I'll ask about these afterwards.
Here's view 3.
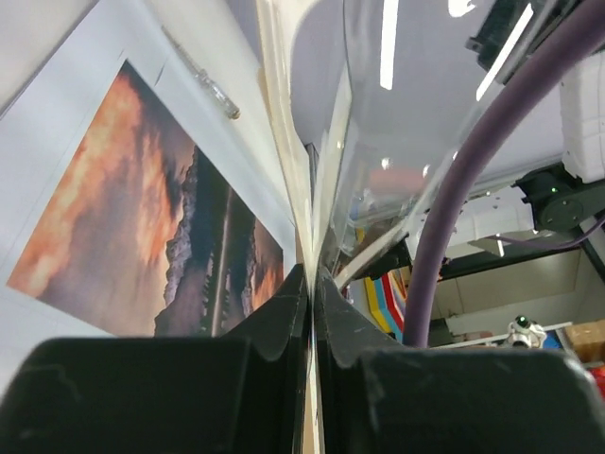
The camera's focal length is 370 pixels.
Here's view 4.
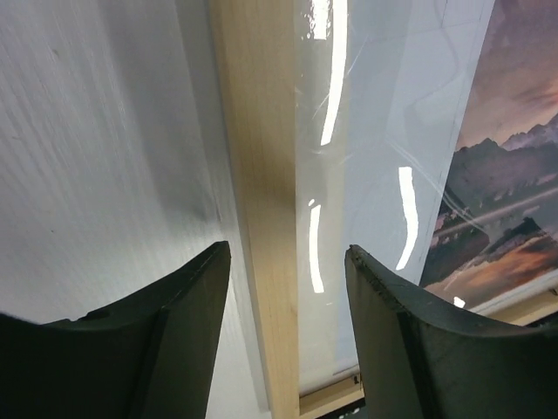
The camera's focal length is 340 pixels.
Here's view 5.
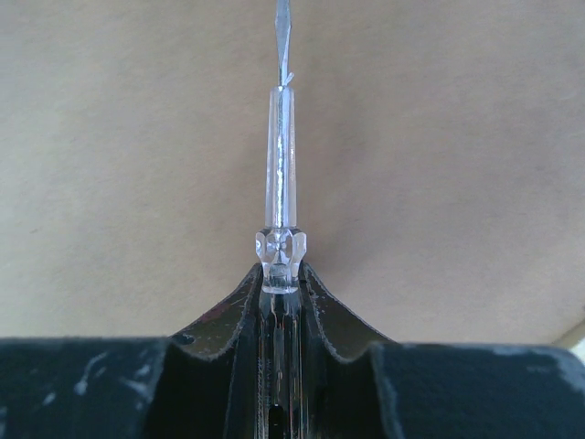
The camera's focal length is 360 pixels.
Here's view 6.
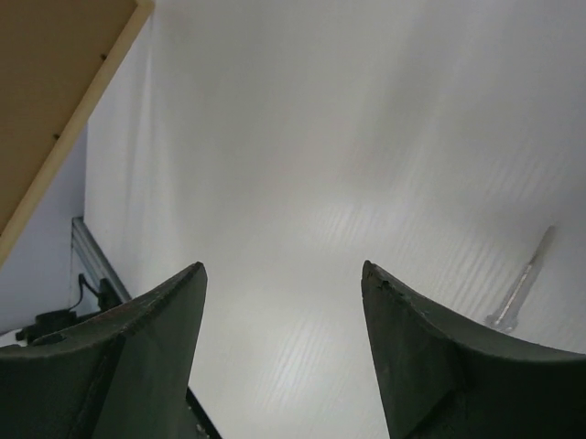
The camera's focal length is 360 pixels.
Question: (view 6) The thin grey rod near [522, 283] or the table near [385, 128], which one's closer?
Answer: The thin grey rod, by the look of it.

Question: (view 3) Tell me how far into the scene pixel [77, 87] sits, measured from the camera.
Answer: 23.6 centimeters from the camera.

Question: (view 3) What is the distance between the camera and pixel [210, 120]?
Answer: It's roughly 40.1 centimeters from the lens.

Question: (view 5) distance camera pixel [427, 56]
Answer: 13.2 centimeters or so.

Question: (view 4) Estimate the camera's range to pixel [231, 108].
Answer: Estimated at 11.4 centimeters.

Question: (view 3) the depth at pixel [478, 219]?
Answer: The depth is 55.7 centimeters.

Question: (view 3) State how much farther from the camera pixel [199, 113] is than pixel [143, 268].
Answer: Around 13.6 centimeters deeper.

